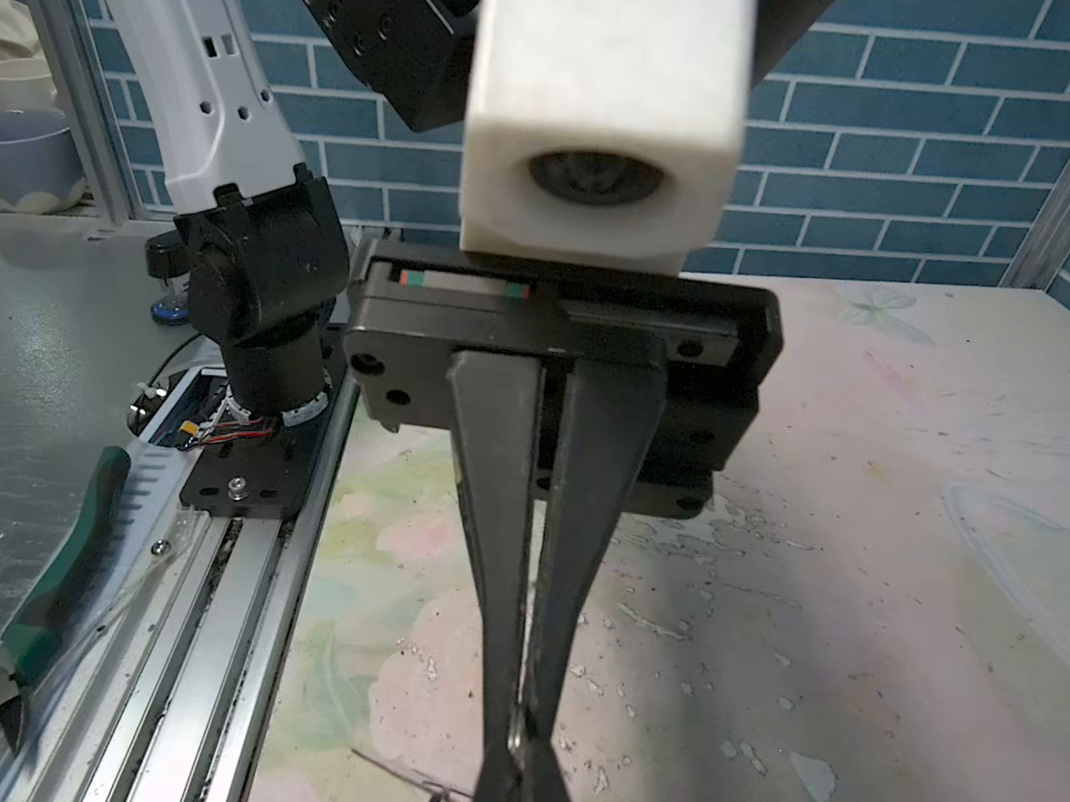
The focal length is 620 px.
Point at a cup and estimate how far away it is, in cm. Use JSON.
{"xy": [16, 154], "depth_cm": 62.1}
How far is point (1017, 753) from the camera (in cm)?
29.6
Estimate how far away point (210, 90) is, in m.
0.302
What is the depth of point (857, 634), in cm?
33.9
